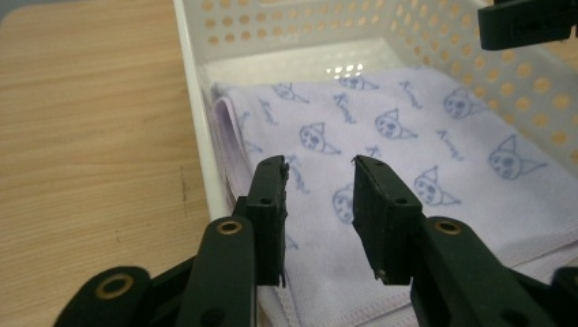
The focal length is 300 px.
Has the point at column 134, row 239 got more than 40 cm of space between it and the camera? no
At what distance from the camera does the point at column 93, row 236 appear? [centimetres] 18.5
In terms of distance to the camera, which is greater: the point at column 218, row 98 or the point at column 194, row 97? point at column 218, row 98
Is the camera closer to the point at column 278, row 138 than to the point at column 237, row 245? no
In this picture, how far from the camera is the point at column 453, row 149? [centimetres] 20.0
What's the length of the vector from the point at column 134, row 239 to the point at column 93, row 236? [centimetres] 2.6
